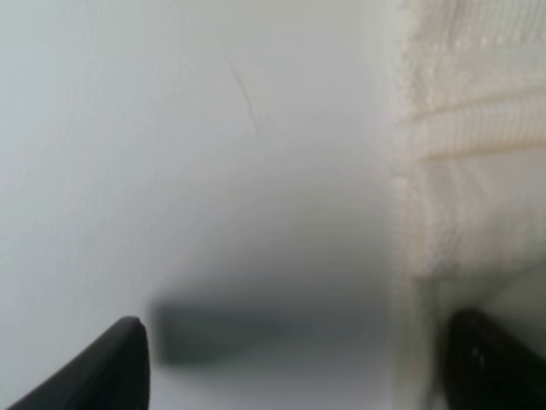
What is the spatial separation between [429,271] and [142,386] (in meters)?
0.070

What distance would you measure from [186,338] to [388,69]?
8.3cm

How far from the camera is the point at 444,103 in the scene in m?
0.109

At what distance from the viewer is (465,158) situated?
113mm

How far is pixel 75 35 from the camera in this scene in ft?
0.353

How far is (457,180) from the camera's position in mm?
113

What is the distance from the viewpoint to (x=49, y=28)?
0.352 feet

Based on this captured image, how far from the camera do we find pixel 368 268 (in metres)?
0.124

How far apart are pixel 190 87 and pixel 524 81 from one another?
0.069m

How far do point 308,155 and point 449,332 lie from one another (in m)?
0.052

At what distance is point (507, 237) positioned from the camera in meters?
0.114

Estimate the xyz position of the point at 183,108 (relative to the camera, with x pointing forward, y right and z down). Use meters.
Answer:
(0.112, -0.020, -0.021)

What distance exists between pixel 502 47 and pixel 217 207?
0.069 meters

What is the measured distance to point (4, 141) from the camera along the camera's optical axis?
116 mm

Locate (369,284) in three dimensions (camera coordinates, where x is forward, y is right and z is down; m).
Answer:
(0.126, 0.022, 0.019)

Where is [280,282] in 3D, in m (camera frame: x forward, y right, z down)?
(0.127, 0.001, 0.018)

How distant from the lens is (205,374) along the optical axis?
0.453ft

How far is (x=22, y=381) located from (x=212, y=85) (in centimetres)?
9.7

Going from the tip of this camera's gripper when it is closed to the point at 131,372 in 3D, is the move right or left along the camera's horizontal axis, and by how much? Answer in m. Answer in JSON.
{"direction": "left", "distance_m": 0.034}

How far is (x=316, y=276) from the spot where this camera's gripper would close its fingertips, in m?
0.015

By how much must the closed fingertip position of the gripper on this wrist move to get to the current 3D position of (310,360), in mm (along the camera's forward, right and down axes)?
(10, 5, 9)
